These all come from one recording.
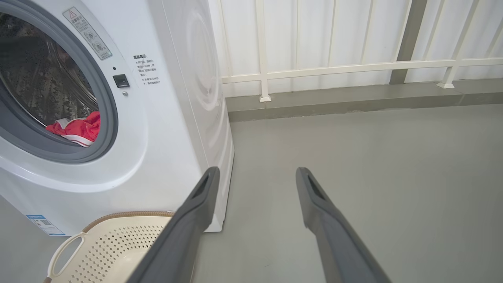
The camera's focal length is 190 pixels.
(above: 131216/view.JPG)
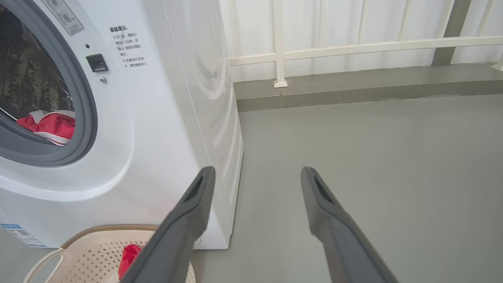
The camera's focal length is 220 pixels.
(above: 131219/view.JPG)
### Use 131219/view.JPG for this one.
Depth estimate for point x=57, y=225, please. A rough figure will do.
50 centimetres

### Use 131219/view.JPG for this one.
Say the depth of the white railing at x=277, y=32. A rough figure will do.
111 centimetres

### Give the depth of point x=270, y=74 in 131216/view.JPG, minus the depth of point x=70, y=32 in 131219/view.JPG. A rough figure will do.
96 centimetres

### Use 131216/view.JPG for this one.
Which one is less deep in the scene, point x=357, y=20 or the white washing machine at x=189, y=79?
the white washing machine at x=189, y=79

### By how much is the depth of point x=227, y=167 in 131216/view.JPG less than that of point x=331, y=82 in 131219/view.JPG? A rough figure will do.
46 centimetres

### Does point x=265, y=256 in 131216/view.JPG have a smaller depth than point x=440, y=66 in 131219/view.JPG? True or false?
true

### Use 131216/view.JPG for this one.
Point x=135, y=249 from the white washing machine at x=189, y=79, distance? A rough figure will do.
53 centimetres

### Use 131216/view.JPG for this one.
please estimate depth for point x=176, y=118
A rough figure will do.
36 centimetres

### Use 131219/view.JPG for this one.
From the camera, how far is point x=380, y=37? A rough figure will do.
115 centimetres

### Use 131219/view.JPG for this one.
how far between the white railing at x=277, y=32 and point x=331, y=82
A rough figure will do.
39 centimetres

